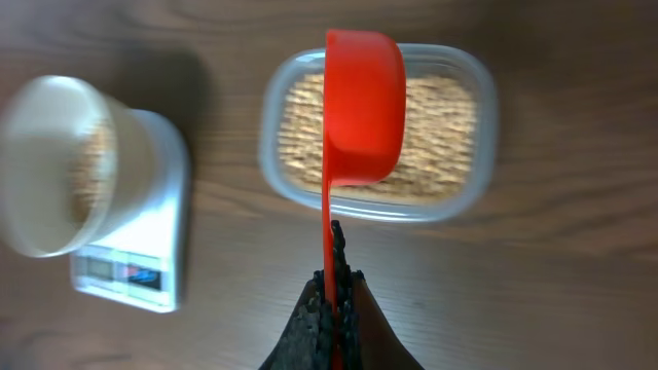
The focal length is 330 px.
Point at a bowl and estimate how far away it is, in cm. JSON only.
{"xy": [58, 106], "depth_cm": 34.2}
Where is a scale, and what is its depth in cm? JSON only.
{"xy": [126, 267], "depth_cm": 38.0}
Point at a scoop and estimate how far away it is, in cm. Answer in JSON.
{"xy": [364, 65], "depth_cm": 11.3}
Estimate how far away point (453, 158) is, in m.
0.228
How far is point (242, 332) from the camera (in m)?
0.340
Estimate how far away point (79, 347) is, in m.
0.426
